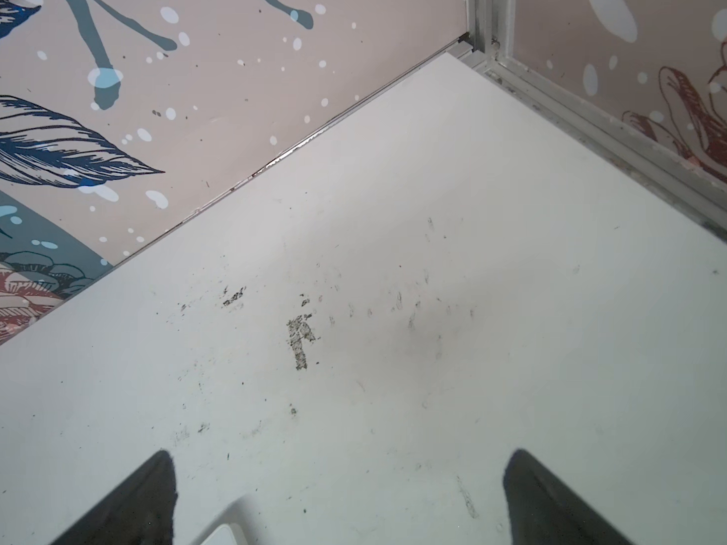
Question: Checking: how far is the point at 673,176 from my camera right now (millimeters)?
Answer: ~311 mm

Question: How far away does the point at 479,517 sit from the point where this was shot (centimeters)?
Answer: ~19.8 cm

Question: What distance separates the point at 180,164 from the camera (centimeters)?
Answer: ~40.2 cm

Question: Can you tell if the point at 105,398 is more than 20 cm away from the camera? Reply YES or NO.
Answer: YES

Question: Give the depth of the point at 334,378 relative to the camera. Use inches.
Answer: ~10.3 in

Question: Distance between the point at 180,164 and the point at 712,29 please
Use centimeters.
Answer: ~49.3 cm

